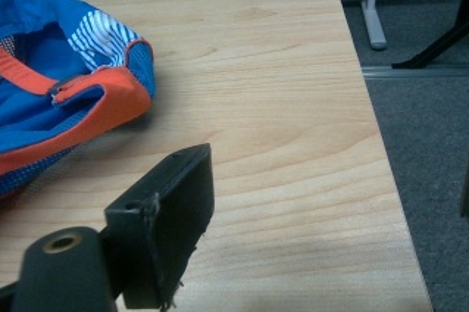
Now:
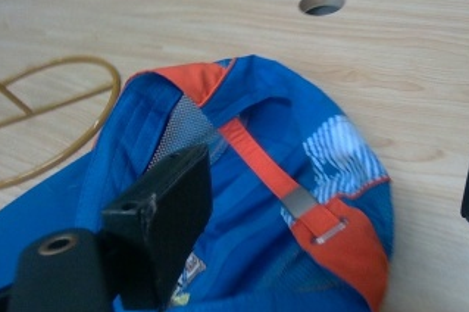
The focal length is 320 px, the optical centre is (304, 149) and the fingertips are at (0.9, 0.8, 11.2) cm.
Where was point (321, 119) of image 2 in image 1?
[81, 16]
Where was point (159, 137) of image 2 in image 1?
out of view
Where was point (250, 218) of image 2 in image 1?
[22, 119]
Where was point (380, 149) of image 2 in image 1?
[163, 57]
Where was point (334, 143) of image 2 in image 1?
[93, 27]
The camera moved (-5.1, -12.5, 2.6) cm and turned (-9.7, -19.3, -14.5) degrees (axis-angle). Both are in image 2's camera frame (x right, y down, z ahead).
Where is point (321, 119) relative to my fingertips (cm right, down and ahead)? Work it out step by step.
Match in image 1: (81, 16)
Lens distortion: small
Without the rotation = (81, 16) rotated by (9.7, 19.3, 14.5) degrees = (244, -65)
Shift in y = -65 - 119 = -184 px
Pixels from centre = -65 - 149 = -214 px
Depth = (focal length * move down - pixels from centre * move ahead) / shift = (320 * (-12.5) - (-214) * 2.6) / (-184) = (-4000 - (-556.4)) / (-184) = -3443.6 / (-184) = 18.7 cm
Right of the camera = (x - centre x) * depth / focal length = (321 - 304) * 18.7 / 320 = 1.0 cm
Down from the camera = (y - centre y) * depth / focal length = (119 - 149) * 18.7 / 320 = -1.8 cm
From the fingertips = (right, down, depth) - fingertips = (1.0, -1.8, 18.7) - (0.9, 0.8, 11.2) = (0.1, -2.6, 7.5) cm
Would the fingertips close on that exact spot? no
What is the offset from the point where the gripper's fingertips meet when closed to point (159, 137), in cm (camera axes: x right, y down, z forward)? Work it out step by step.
Match in image 1: out of view, so can't triangulate
Depth ~ 21.7 cm
Right of the camera = (x - centre x) * depth / focal length = (159 - 304) * 21.7 / 320 = -9.8 cm
Down from the camera = (y - centre y) * depth / focal length = (137 - 149) * 21.7 / 320 = -0.8 cm
From the fingertips = (right, down, depth) - fingertips = (-9.8, -0.8, 21.7) - (0.9, 0.8, 11.2) = (-10.7, -1.6, 10.5) cm
Would the fingertips close on that exact spot? no
